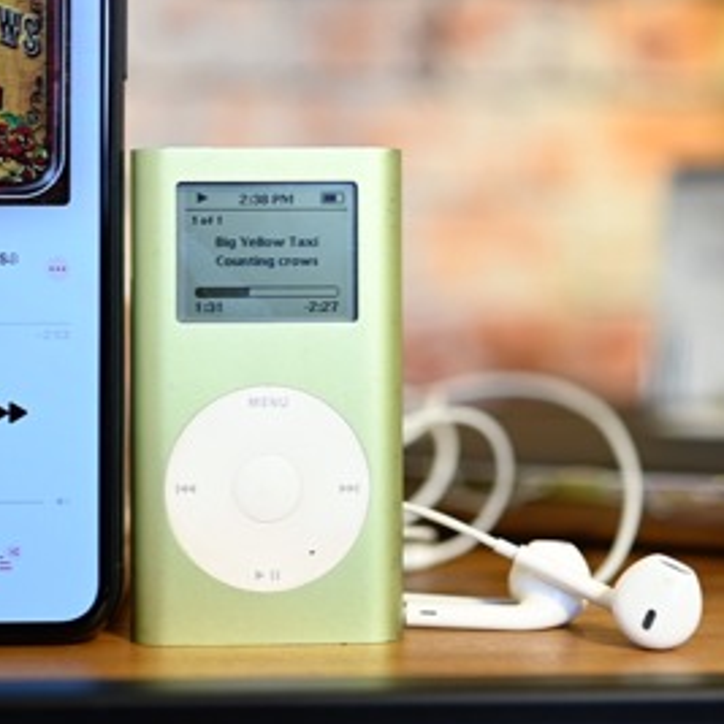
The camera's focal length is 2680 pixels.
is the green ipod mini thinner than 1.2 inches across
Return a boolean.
False
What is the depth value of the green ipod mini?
Approximately 19.8 inches.
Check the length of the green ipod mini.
Approximately 3.6 inches.
